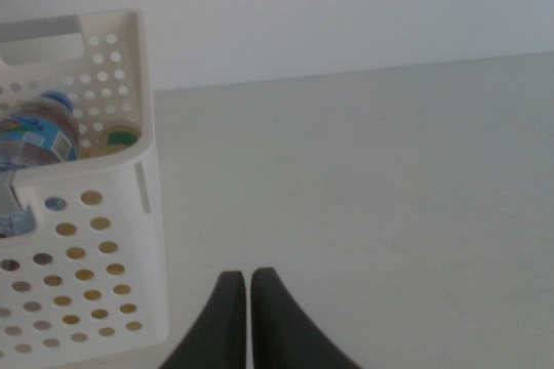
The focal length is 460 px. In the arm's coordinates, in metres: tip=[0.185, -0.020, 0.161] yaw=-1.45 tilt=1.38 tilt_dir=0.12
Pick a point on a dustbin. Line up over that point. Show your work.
Dustbin: at (105, 268)
Going straight down, the gripper lands: below the image
Gap right in the image: about -0.075 m
Gap up in the image: about 0.096 m
Image right, in the arm's axes = (cos(yaw), sin(yaw)) = (cos(-1.45), sin(-1.45)) = (0.121, -0.993)
Image up, in the arm's axes = (-sin(yaw), cos(yaw)) = (0.993, 0.121)
Move = gap right * image right + gap up * image up = -0.075 * (0.121, -0.993) + 0.096 * (0.993, 0.121) = (0.086, 0.086) m
New position = tip + move = (0.185, -0.020) + (0.086, 0.086) = (0.271, 0.066) m
Length of the move = sqrt(0.086^2 + 0.086^2) = 0.122 m
Lined up to begin with (within 0.02 m)? 0.122 >= 0.02, so no
